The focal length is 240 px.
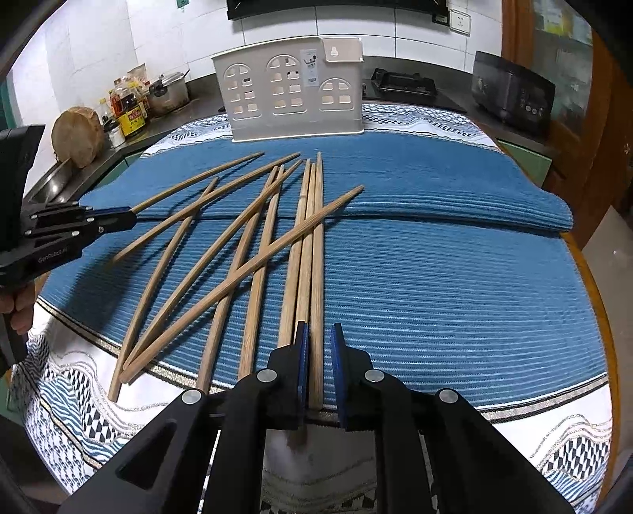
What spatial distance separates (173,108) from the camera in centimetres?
79.2

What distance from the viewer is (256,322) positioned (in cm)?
13.8

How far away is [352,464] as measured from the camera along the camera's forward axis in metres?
0.090

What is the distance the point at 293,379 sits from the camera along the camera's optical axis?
2.99 inches

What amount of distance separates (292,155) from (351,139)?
3.31 inches

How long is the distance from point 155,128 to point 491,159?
1.015 metres

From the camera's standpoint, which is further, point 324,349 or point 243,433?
point 324,349

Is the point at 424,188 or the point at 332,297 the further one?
the point at 424,188

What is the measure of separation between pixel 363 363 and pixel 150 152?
529 mm

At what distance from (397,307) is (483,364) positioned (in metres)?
0.067

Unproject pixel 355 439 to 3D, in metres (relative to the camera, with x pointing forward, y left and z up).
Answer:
(0.098, -0.020, -0.084)

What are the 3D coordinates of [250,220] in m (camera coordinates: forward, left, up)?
(0.187, 0.052, 0.039)

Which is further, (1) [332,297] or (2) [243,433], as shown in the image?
(1) [332,297]

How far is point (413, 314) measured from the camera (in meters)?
0.138

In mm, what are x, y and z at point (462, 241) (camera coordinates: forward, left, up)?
(170, -119, 23)

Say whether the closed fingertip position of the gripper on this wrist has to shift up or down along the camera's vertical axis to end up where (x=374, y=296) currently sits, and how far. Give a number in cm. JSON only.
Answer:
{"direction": "up", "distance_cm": 2.0}

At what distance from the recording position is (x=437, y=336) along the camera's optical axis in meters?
0.127

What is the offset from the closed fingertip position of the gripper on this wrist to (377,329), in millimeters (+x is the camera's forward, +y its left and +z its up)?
(5, -35, 2)

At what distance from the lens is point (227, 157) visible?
28.1 centimetres

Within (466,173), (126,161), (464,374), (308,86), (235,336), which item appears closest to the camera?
(464,374)

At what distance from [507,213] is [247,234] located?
0.228 metres

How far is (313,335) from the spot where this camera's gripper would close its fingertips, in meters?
0.003

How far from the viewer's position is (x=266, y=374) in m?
0.076

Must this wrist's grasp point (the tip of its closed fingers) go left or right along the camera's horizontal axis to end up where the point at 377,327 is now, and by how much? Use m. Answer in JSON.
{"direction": "right", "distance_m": 0.035}

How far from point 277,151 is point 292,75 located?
4.06 inches

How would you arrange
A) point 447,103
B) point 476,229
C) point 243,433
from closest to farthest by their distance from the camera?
point 243,433, point 476,229, point 447,103

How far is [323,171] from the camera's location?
23.0 centimetres
